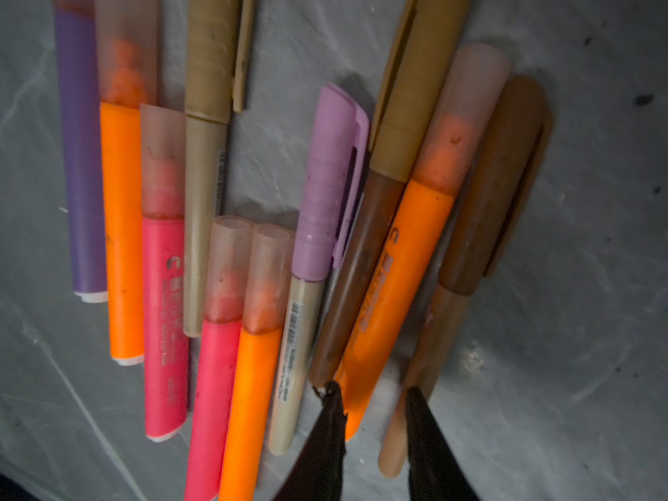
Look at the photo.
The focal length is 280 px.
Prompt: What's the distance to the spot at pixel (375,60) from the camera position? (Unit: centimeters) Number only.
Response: 8.5

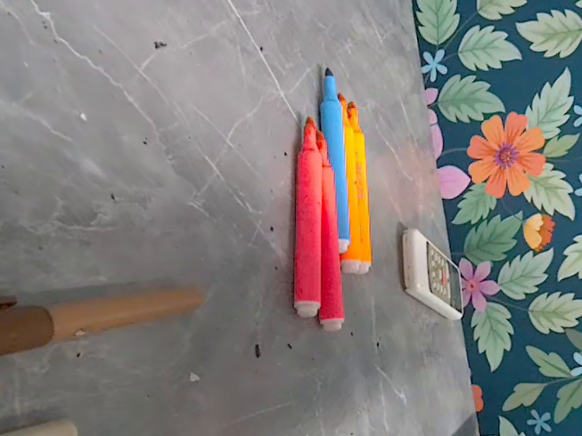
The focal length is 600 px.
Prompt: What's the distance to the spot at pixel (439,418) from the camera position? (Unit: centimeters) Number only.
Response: 52.7

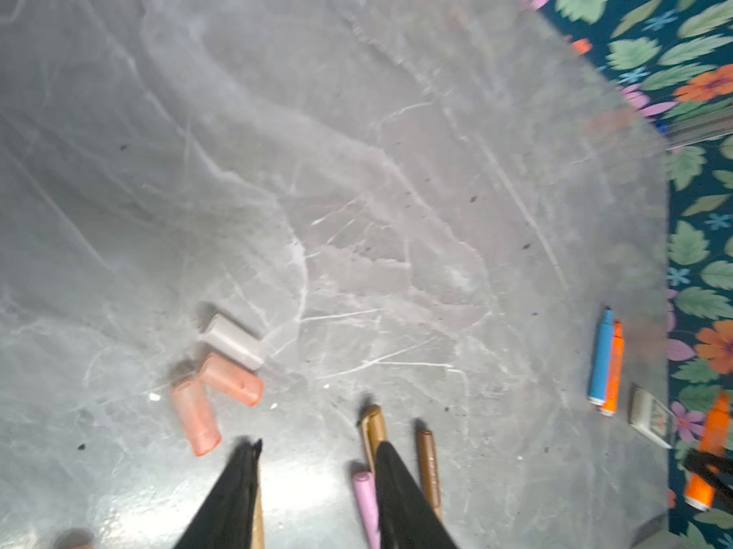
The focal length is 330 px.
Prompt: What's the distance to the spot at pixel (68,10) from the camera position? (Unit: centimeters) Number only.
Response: 14.0

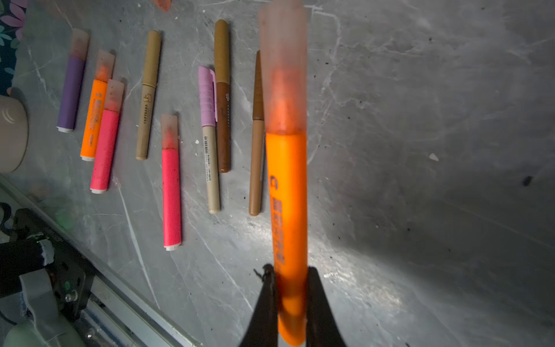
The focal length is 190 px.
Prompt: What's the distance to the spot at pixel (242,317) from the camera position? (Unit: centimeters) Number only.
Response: 18.3

